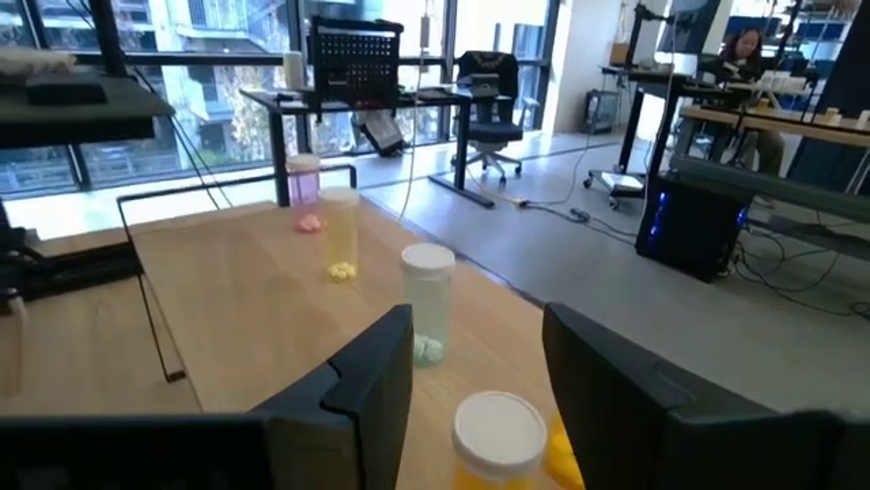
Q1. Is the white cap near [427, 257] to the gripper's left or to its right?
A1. Left.

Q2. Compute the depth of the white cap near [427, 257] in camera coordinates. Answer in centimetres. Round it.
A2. 21 centimetres.

